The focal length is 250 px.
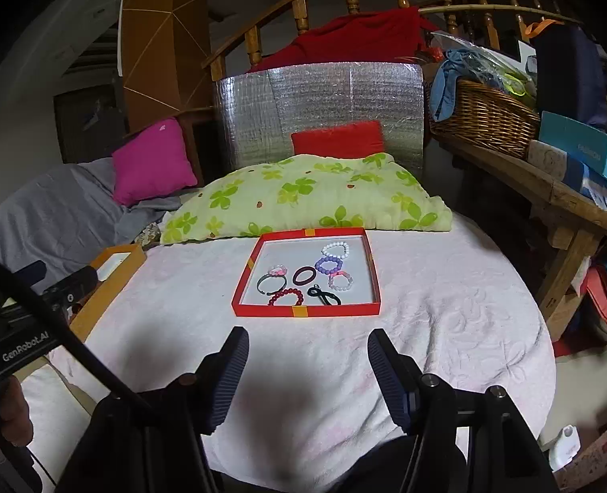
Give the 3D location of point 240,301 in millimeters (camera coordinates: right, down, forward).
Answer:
(-124, 107, 465)

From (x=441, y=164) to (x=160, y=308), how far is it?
127.4 centimetres

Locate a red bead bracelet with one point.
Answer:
(286,296)

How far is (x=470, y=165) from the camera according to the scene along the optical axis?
962 mm

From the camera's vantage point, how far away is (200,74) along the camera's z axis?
986 millimetres

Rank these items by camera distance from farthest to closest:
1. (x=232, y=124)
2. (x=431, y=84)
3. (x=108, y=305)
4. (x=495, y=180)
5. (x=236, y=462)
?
(x=232, y=124) > (x=495, y=180) > (x=431, y=84) > (x=108, y=305) > (x=236, y=462)

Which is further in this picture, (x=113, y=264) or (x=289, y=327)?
(x=113, y=264)

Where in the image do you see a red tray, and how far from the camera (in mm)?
(306, 310), 410 mm

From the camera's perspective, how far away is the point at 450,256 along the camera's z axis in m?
0.53

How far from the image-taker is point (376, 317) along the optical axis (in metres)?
0.40

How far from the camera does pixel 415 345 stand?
0.34 m

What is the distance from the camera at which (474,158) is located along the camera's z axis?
0.62 metres

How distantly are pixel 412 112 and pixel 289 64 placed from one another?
0.61 meters

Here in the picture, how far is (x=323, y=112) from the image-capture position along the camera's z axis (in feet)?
3.40

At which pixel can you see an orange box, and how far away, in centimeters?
(106, 285), 50.6 centimeters

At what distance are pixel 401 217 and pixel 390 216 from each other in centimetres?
3.1

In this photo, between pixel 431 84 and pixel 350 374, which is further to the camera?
pixel 431 84

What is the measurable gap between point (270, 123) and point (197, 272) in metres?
0.87

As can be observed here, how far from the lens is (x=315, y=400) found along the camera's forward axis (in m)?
0.29

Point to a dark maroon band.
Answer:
(304, 274)

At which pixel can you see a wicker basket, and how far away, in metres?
[482,114], 0.525 metres

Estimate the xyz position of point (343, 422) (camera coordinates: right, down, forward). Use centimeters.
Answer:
(5.3, 22.9, 25.7)

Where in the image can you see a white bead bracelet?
(335, 249)
